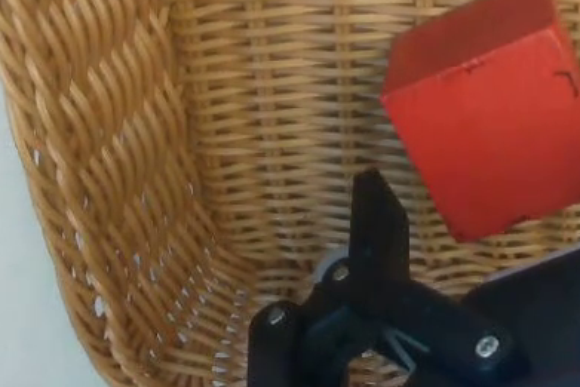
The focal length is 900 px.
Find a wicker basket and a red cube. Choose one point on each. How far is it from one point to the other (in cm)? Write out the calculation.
Wicker basket: at (88, 174), depth ≈ 26.0 cm
Red cube: at (500, 128), depth ≈ 23.8 cm
Gap across the image ≈ 11.7 cm
Depth gap = 26.0 − 23.8 = 2.2 cm
Straight-line distance = √(gap across the image² + depth gap²) = √(11.7² + 2.2²) = 11.9 cm
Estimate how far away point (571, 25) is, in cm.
27.7
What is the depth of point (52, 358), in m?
0.372
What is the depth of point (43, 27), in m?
0.236
